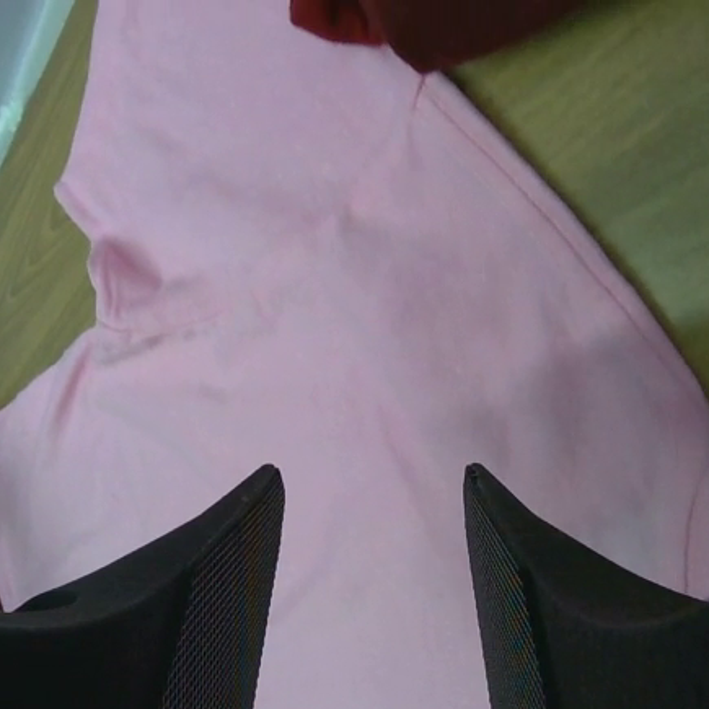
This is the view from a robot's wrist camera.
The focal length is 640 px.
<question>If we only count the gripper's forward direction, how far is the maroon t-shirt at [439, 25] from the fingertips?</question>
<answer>approximately 9.5 cm</answer>
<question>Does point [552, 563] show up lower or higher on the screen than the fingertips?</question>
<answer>lower</answer>
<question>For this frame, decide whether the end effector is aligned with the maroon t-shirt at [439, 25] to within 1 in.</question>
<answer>no</answer>
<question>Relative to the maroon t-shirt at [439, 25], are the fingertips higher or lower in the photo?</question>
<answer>lower</answer>
